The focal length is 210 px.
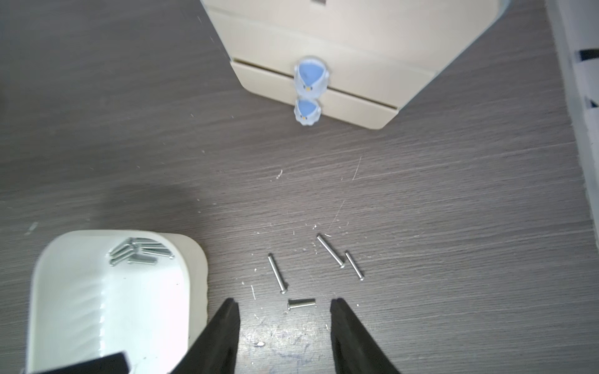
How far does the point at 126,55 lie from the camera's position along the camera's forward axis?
28.0 cm

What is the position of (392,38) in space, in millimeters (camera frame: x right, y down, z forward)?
(60, -83, 124)

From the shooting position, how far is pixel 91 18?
28.7 cm

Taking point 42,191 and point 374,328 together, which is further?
point 42,191

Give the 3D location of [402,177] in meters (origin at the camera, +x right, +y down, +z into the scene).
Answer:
(0.130, -0.011, 0.244)

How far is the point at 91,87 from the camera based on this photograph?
11.04 inches

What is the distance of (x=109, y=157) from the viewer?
0.272m

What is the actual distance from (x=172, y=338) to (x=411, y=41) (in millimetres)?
349

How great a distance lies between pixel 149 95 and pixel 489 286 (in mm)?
458

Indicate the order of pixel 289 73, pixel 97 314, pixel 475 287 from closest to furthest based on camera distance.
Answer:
pixel 289 73 → pixel 475 287 → pixel 97 314

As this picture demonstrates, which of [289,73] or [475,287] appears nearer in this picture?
[289,73]

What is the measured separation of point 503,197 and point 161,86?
1.412ft

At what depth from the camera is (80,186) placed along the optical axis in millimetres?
273

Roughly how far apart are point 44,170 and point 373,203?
42.7 centimetres

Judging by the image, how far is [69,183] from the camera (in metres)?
0.274

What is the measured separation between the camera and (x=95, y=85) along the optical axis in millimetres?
280

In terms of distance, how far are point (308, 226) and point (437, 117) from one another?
0.633 ft

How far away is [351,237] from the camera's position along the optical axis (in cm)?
24.4

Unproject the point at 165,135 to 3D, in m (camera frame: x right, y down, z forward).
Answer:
(-0.160, -0.062, 0.268)

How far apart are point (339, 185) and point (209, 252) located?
0.174 m

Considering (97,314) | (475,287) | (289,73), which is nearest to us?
(289,73)

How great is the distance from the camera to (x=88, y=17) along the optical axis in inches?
11.32
